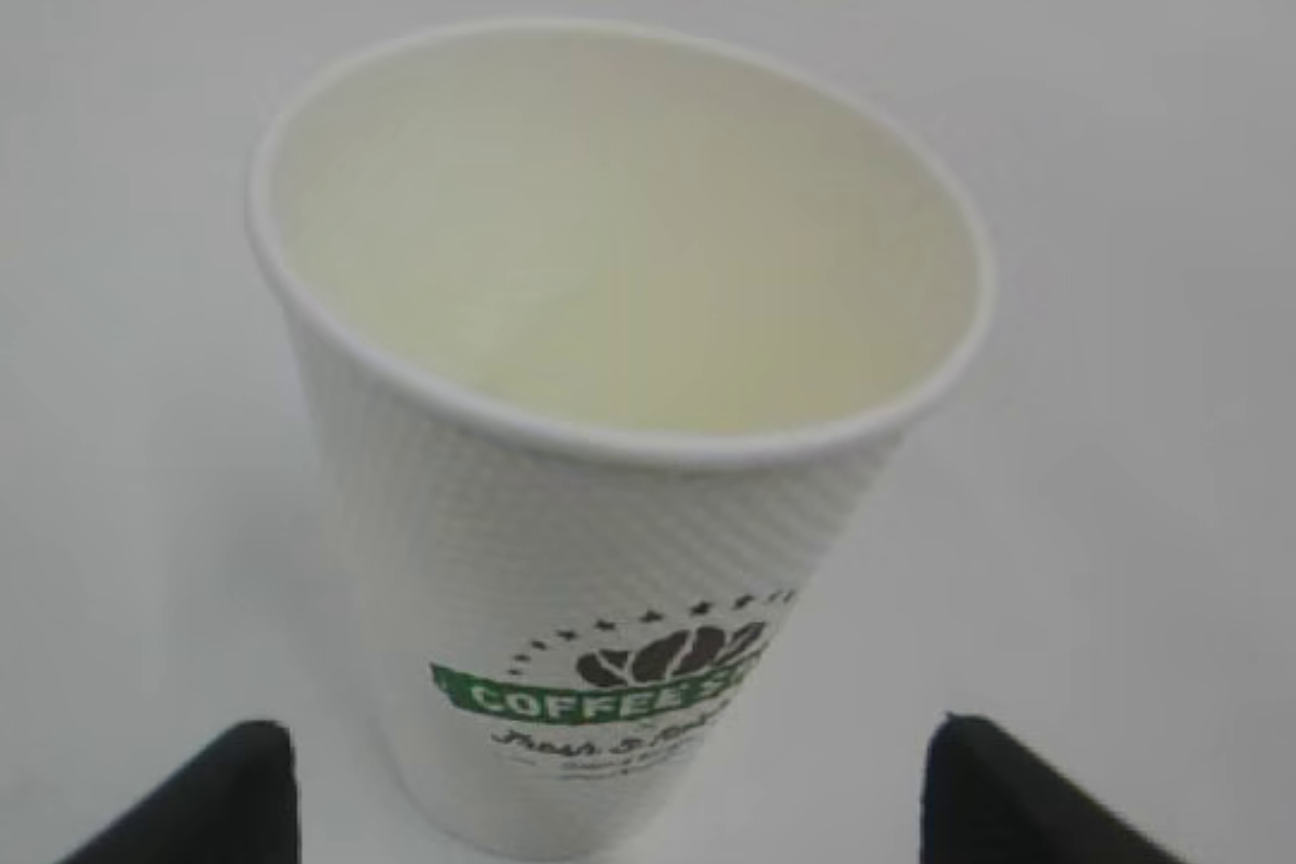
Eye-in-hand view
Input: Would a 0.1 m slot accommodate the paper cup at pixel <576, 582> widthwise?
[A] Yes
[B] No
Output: [A] Yes
